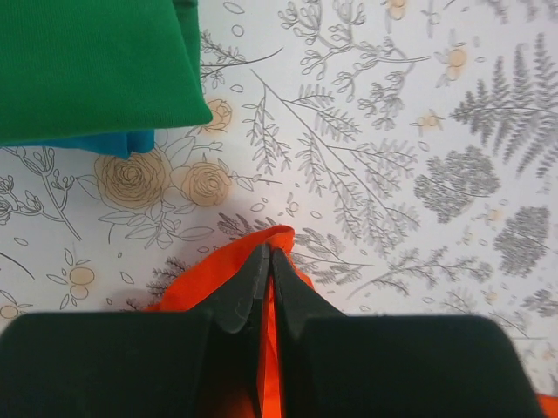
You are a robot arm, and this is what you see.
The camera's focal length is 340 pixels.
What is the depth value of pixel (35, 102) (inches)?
4.3
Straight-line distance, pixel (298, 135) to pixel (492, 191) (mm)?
162
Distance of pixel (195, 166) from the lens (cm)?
19.7
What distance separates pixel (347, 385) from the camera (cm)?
3.0
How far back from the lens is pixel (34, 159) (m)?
0.174
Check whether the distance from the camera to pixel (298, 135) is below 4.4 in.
No.
